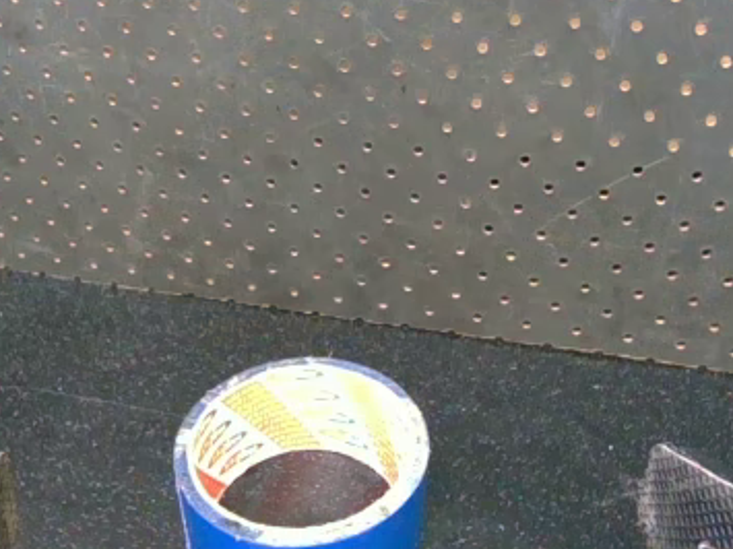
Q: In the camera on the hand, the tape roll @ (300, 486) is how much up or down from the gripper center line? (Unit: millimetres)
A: Go 150 mm down.
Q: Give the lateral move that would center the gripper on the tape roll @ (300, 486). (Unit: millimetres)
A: Approximately 15 mm left.
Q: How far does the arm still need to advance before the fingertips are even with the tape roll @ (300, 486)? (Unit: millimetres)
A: Around 132 mm to go.
